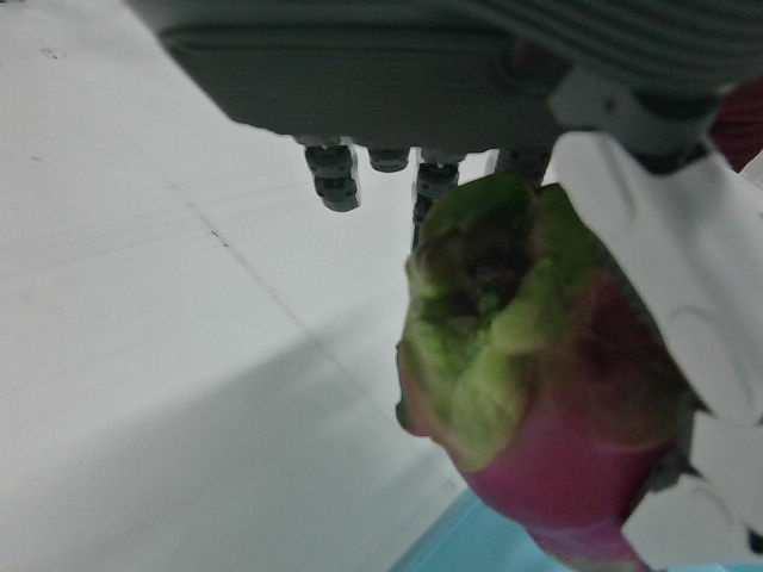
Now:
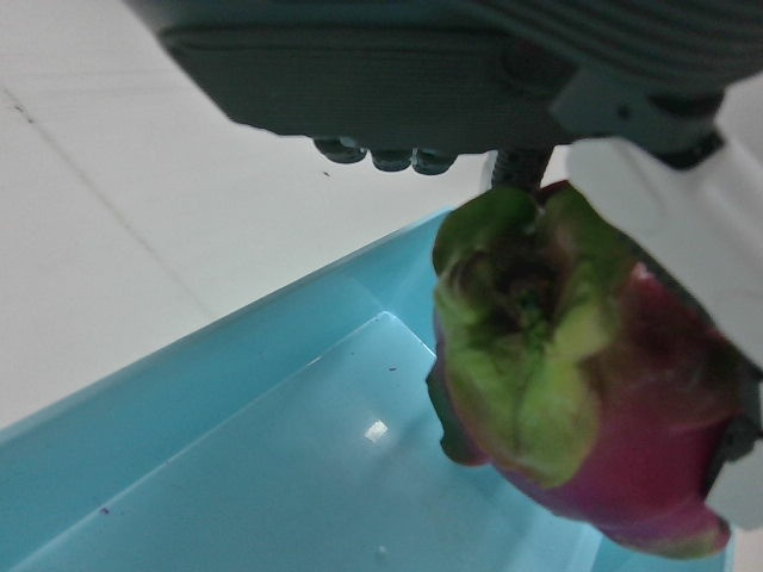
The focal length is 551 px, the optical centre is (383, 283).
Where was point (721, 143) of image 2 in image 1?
on the gripper
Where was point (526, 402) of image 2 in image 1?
moved
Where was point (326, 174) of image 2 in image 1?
hidden
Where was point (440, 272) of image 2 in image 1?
moved
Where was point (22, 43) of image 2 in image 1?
[209, 168]
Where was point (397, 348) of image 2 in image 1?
hidden
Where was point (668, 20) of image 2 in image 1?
on the gripper
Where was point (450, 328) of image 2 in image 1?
moved
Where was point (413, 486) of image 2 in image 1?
out of view
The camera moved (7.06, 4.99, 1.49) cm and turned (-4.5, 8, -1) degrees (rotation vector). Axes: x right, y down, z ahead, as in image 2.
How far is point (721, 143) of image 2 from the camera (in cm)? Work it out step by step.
Match in image 1: it moves with the camera, so can't triangulate
Estimated depth ≈ 7.4 cm
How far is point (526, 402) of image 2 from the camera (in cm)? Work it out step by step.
Match in image 1: it moved, so can't triangulate
Estimated depth ≈ 11.0 cm
